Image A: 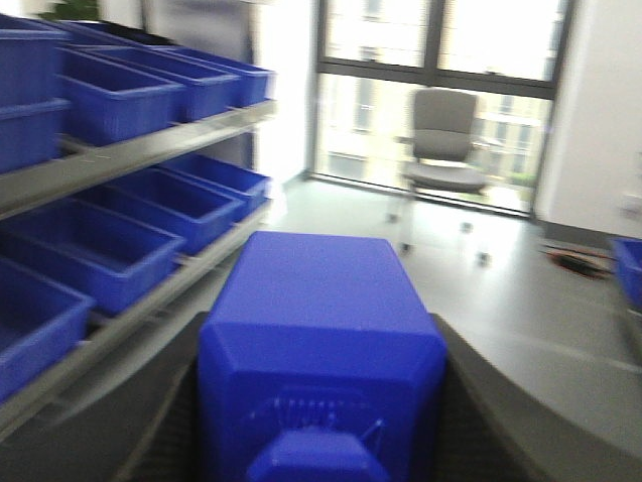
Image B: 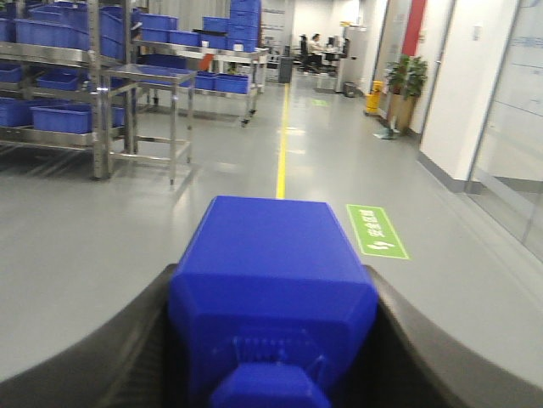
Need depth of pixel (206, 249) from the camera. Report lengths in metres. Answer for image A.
2.09 metres
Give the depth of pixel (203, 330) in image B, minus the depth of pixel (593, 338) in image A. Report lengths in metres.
-2.03 metres
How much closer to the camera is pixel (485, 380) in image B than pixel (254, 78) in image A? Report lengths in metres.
2.11 metres
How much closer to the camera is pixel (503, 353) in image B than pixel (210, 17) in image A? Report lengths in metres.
0.70 metres
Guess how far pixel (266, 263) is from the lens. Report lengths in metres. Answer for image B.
0.10 metres
